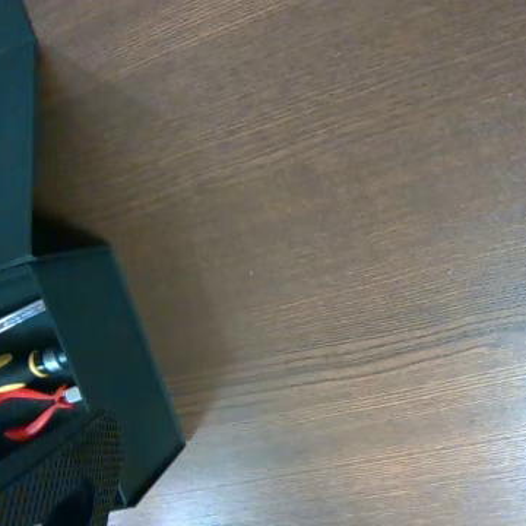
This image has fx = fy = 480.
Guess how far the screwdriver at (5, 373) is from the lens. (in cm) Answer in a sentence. I'd say 38.4 centimeters.
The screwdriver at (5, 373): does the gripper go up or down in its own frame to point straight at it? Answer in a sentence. Shift down.
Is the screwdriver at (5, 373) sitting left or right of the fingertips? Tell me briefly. From what I can see, left.
